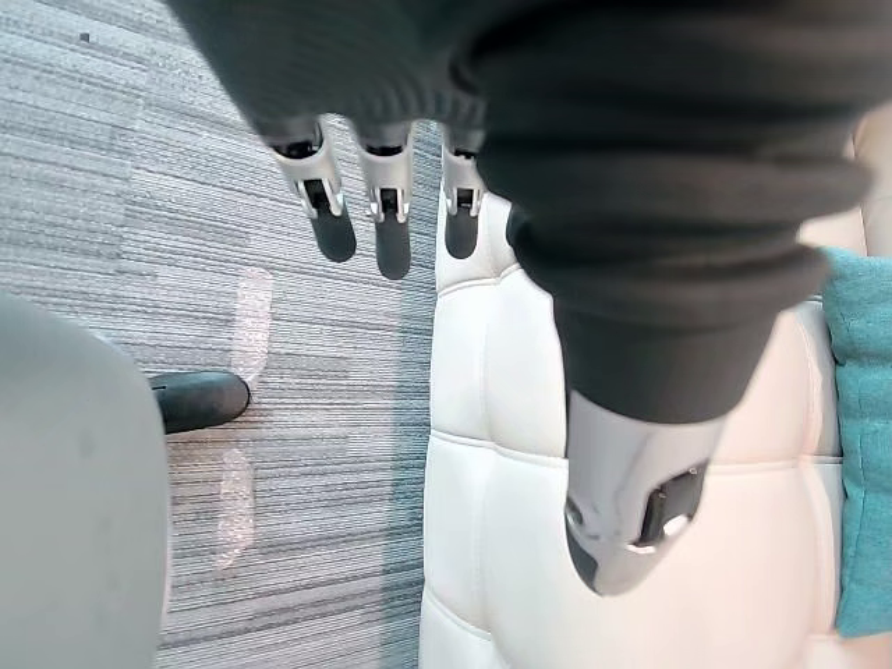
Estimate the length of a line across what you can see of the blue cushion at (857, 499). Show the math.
Physical span ~ 37.0 cm
Opposite edges: (857, 257), (857, 636)
Apparent span = 636 - 257 = 379 px
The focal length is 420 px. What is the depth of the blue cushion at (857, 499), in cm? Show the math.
Depth = focal length * physical span / apparent span = 420 * 37.0 / 379 = 41.0 cm
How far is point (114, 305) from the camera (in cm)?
47.5
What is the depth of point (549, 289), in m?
0.068
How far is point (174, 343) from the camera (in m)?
0.499
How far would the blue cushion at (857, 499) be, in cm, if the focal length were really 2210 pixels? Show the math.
Depth = focal length * physical span / apparent span = 2210 * 37.0 / 379 = 215.8 cm
